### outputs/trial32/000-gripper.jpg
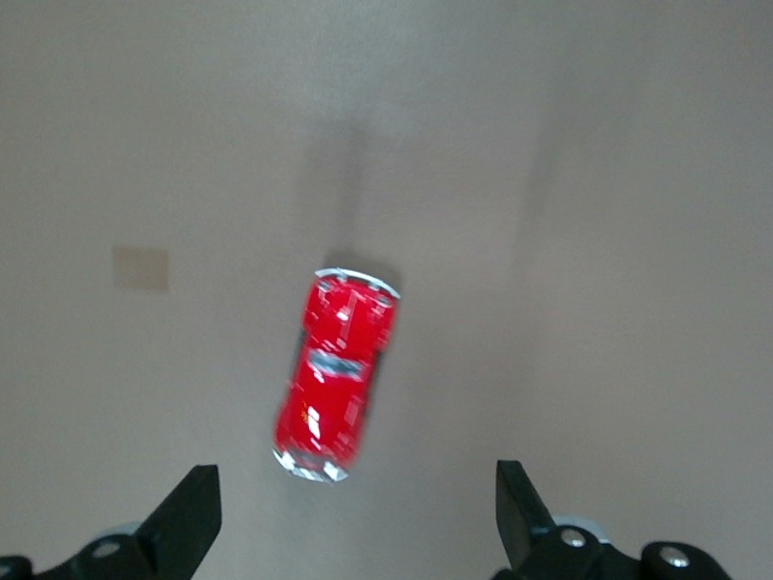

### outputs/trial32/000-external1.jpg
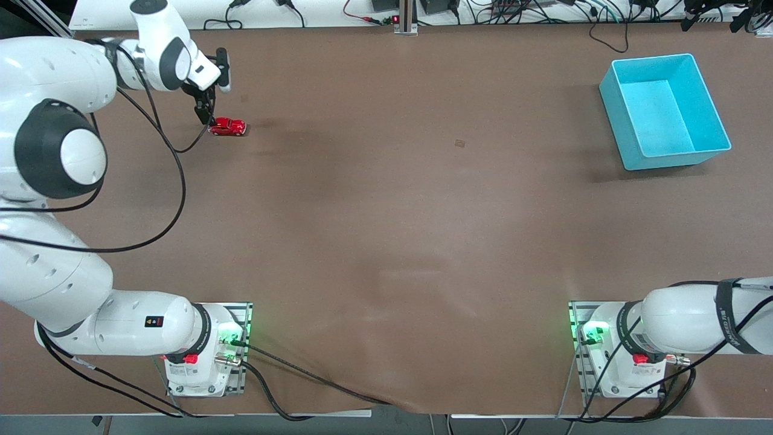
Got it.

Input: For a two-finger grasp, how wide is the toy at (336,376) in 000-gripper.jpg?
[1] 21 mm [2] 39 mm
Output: [2] 39 mm
